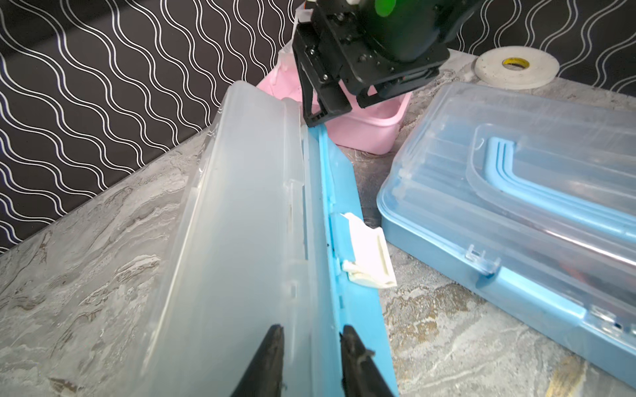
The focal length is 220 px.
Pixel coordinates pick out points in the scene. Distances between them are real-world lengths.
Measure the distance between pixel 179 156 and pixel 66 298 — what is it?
0.855ft

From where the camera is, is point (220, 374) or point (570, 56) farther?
point (570, 56)

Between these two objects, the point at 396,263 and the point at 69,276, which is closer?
the point at 396,263

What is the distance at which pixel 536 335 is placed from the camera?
208mm

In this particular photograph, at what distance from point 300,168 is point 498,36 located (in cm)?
54.0

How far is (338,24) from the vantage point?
0.146 m

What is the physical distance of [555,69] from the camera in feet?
1.192

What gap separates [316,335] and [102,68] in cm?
51.7

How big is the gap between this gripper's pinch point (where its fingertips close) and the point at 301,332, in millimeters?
18

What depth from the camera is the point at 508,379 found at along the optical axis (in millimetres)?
197

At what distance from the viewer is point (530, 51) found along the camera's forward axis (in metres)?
0.401

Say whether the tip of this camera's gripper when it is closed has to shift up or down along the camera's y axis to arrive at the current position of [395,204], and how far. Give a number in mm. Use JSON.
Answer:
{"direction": "up", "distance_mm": 35}

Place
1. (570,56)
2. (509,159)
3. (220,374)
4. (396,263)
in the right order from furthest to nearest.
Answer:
(570,56) → (396,263) → (509,159) → (220,374)

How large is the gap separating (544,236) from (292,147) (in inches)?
8.35

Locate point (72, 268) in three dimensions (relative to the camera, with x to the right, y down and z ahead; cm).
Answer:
(-38.5, 12.2, 35.6)

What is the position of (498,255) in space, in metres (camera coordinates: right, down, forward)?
(0.150, 0.052, 0.180)

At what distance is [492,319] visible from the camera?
0.219 m

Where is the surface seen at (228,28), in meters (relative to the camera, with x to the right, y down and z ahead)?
(-0.174, -0.305, 0.456)

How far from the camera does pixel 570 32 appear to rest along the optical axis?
0.387 metres

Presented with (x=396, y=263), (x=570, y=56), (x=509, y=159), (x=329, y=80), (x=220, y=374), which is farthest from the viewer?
(x=570, y=56)

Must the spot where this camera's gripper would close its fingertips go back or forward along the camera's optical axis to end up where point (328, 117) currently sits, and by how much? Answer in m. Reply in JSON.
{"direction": "forward", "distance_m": 0.074}

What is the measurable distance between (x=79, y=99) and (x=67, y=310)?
316 mm

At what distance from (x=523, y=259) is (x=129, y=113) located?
0.614 m

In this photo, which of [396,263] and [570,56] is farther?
[570,56]

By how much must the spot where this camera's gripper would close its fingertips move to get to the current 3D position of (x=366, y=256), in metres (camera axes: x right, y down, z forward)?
(0.034, -0.009, 0.046)

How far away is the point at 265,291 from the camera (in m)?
0.114

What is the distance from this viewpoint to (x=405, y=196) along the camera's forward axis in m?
0.215
